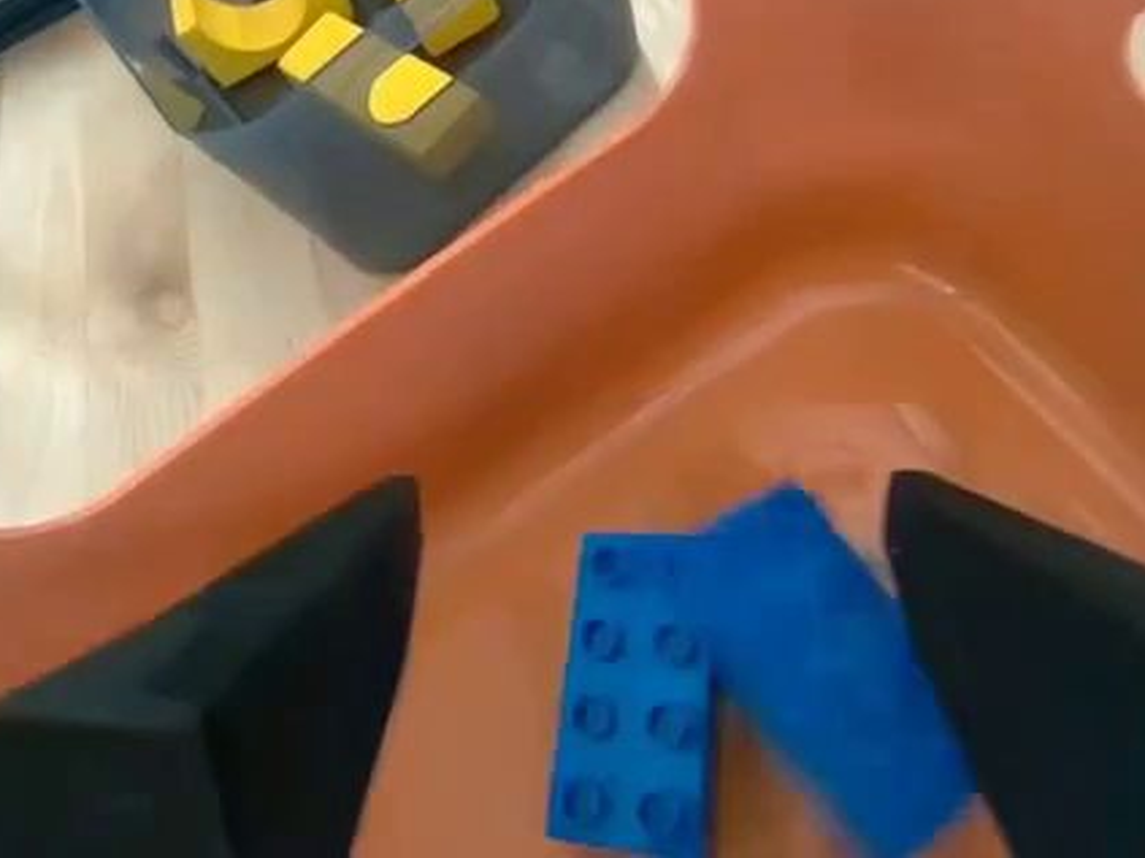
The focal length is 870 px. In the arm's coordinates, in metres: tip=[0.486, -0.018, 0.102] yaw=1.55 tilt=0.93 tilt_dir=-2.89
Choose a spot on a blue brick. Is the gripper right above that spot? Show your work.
Blue brick: pixel (789, 604)
Spot straight below the gripper: (762, 628)
Error right in the picture ≈ 0.006 m
Error up in the picture ≈ 0.004 m
Picture right, in the arm's axes = (cos(yaw), sin(yaw)) = (cos(1.55), sin(1.55)) = (0.021, 1.000)
Picture up, in the arm's axes = (-sin(yaw), cos(yaw)) = (-1.000, 0.021)
Move = error right · picture right + error up · picture up = 0.006 · (0.021, 1.000) + 0.004 · (-1.000, 0.021) = (-0.004, 0.006) m
New position = tip + move = (0.486, -0.018) + (-0.004, 0.006) = (0.482, -0.012) m
Length of the move = √((-0.004)² + 0.006²) = 0.007 m
Lined up (within 0.02 m)? 0.007 < 0.02, so yes
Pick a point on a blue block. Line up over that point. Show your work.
Blue block: pixel (632, 764)
Spot straight below the gripper: (762, 628)
Error right in the picture ≈ -0.029 m
Error up in the picture ≈ -0.023 m
Picture right, in the arm's axes = (cos(yaw), sin(yaw)) = (cos(1.55), sin(1.55)) = (0.021, 1.000)
Picture up, in the arm's axes = (-sin(yaw), cos(yaw)) = (-1.000, 0.021)
Move = error right · picture right + error up · picture up = -0.029 · (0.021, 1.000) + (-0.023) · (-1.000, 0.021) = (0.022, -0.029) m
New position = tip + move = (0.486, -0.018) + (0.022, -0.029) = (0.508, -0.047) m
Length of the move = √(0.022² + (-0.029)²) = 0.036 m
Lined up before moving (within 0.02 m)? 0.036 ≥ 0.02, so no
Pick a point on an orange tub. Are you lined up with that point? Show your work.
Orange tub: pixel (902, 261)
Spot straight below the gripper: (762, 628)
Error right in the picture ≈ 0.040 m
Error up in the picture ≈ 0.089 m
Picture right, in the arm's axes = (cos(yaw), sin(yaw)) = (cos(1.55), sin(1.55)) = (0.021, 1.000)
Picture up, in the arm's axes = (-sin(yaw), cos(yaw)) = (-1.000, 0.021)
Move = error right · picture right + error up · picture up = 0.040 · (0.021, 1.000) + 0.089 · (-1.000, 0.021) = (-0.088, 0.042) m
New position = tip + move = (0.486, -0.018) + (-0.088, 0.042) = (0.398, 0.024) m
Length of the move = √((-0.088)² + 0.042²) = 0.098 m
Lined up (within 0.02 m)? 0.098 ≥ 0.02, so no
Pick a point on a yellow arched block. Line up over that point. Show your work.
Yellow arched block: pixel (236, 36)
Spot straight below the gripper: (762, 628)
Error right in the picture ≈ -0.178 m
Error up in the picture ≈ 0.235 m
Picture right, in the arm's axes = (cos(yaw), sin(yaw)) = (cos(1.55), sin(1.55)) = (0.021, 1.000)
Picture up, in the arm's axes = (-sin(yaw), cos(yaw)) = (-1.000, 0.021)
Move = error right · picture right + error up · picture up = -0.178 · (0.021, 1.000) + 0.235 · (-1.000, 0.021) = (-0.239, -0.173) m
New position = tip + move = (0.486, -0.018) + (-0.239, -0.173) = (0.247, -0.191) m
Length of the move = √((-0.239)² + (-0.173)²) = 0.295 m
Lined up before moving (within 0.02 m)? 0.295 ≥ 0.02, so no
